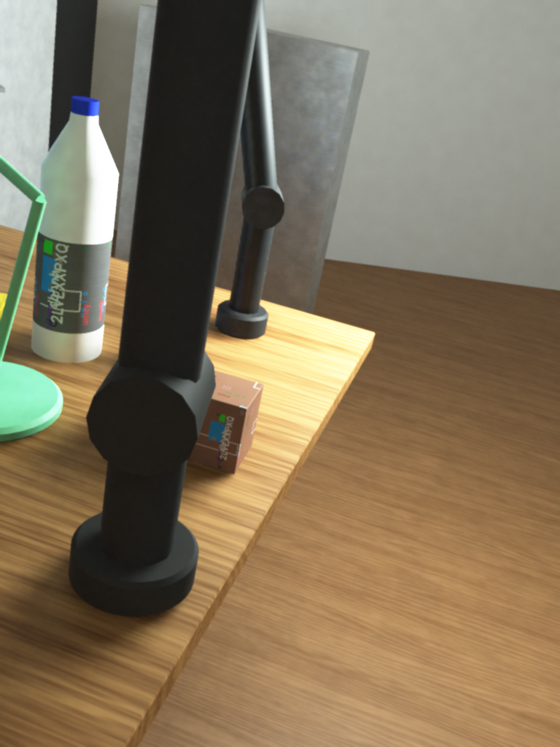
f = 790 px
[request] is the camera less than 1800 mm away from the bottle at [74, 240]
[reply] Yes
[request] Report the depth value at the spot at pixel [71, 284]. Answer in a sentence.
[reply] It's 939 mm away.
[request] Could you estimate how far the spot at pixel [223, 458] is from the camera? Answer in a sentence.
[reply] I'd say 823 mm.
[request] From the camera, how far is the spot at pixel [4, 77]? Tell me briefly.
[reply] About 2261 mm from the camera.
